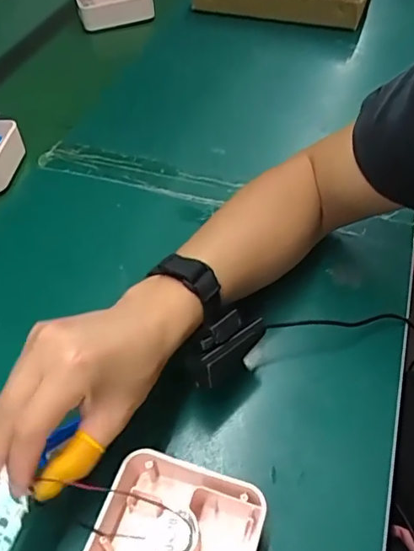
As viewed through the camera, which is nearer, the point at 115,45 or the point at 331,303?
the point at 331,303

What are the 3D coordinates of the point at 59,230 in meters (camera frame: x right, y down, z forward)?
(-0.159, -0.048, 0.561)

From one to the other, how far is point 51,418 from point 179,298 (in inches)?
4.75

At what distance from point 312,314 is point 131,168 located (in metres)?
0.294

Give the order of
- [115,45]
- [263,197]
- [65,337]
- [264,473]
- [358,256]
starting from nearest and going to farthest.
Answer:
[65,337] → [264,473] → [263,197] → [358,256] → [115,45]

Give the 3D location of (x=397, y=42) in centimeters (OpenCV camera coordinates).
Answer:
(35.1, -42.8, 96.2)

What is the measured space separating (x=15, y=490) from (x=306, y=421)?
0.739ft

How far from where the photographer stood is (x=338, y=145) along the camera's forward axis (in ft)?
1.524

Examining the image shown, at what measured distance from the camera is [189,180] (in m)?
0.606

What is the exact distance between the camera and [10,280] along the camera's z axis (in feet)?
1.688

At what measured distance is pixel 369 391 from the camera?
42.9 centimetres

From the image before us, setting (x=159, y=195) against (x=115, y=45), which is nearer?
(x=159, y=195)

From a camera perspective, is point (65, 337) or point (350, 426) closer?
point (65, 337)

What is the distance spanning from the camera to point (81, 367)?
295mm

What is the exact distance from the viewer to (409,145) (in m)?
0.373

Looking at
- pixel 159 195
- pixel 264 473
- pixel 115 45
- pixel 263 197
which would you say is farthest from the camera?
pixel 115 45

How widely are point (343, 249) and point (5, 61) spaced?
1.995ft

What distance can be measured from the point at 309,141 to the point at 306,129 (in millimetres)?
32

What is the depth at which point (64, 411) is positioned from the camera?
293 millimetres

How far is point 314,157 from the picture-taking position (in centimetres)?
46.5

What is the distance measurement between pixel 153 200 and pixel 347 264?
0.735ft

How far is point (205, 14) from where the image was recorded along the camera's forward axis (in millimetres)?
878

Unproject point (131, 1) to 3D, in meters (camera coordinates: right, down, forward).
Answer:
(-0.126, -0.454, 0.873)
